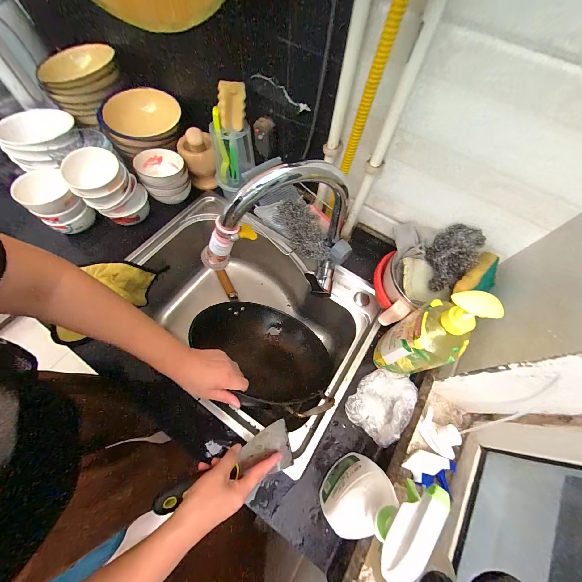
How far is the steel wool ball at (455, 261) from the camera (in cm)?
46.6
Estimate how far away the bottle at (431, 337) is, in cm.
39.9
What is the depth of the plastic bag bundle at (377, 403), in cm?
45.2
